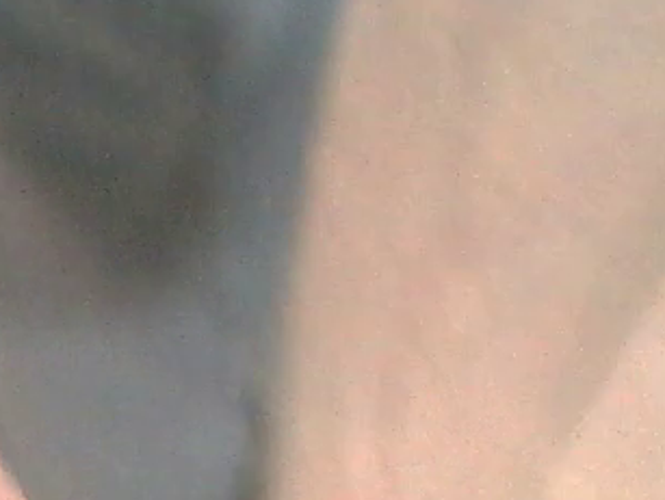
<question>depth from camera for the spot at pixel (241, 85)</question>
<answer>~17.5 centimeters</answer>
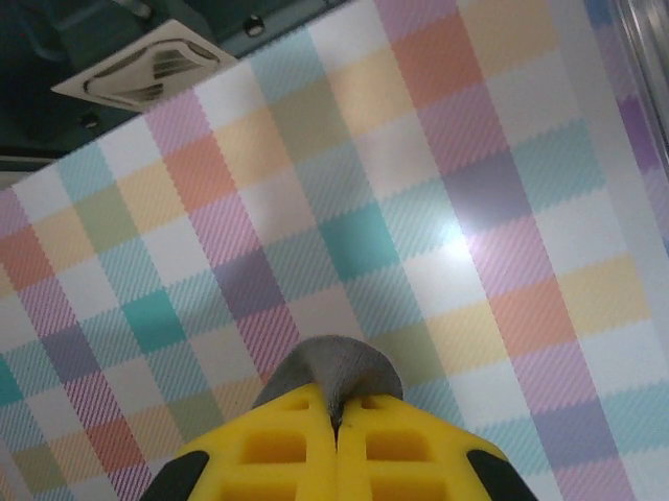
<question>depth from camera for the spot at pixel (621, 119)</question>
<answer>~47.9 centimeters</answer>
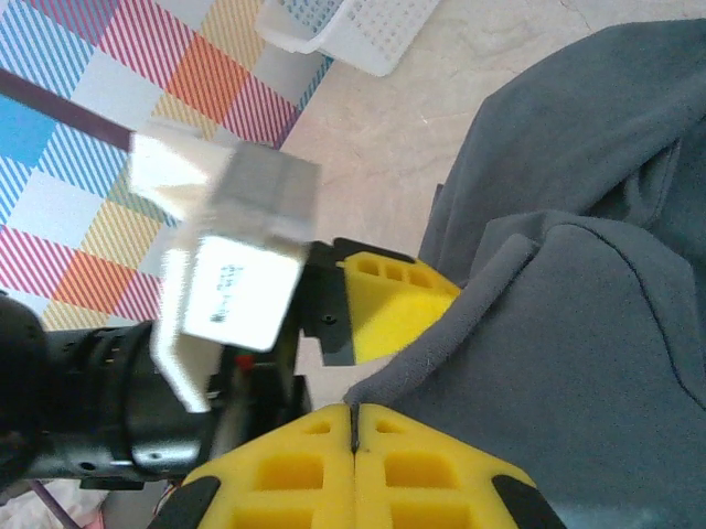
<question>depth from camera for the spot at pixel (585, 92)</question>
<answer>~22.0 centimeters</answer>
